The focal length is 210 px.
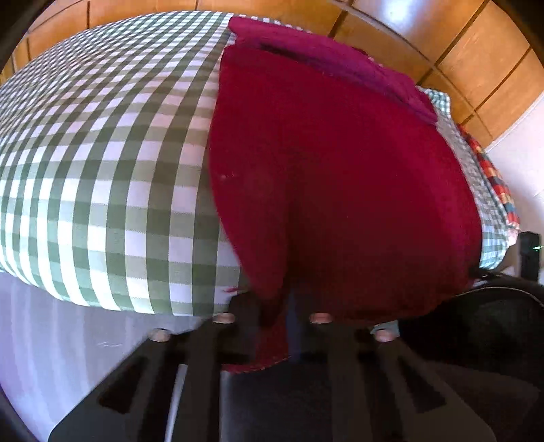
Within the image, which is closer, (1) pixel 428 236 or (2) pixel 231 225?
(2) pixel 231 225

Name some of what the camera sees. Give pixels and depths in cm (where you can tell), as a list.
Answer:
- multicoloured fabric (492,173)
- dark red garment (333,177): 13.6 cm
- green-and-white checked cloth (101,163): 9.0 cm

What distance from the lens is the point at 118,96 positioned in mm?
110

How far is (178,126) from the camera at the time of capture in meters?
0.111

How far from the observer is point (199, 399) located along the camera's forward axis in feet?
0.134

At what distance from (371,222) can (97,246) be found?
0.569 feet

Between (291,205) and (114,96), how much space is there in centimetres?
16.7

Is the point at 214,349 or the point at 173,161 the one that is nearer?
the point at 214,349

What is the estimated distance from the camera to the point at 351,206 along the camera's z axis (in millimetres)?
133

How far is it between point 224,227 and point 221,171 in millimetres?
30

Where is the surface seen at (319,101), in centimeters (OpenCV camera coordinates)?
(4.6, -11.8, 16.8)

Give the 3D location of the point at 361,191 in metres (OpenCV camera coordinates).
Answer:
(0.065, -0.027, 0.139)

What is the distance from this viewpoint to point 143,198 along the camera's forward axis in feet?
0.314

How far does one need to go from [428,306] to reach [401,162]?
0.135 metres

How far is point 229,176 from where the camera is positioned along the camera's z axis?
107mm

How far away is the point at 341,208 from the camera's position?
5.13 inches

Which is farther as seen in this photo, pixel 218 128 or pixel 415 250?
pixel 415 250

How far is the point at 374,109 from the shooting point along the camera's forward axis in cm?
19.1
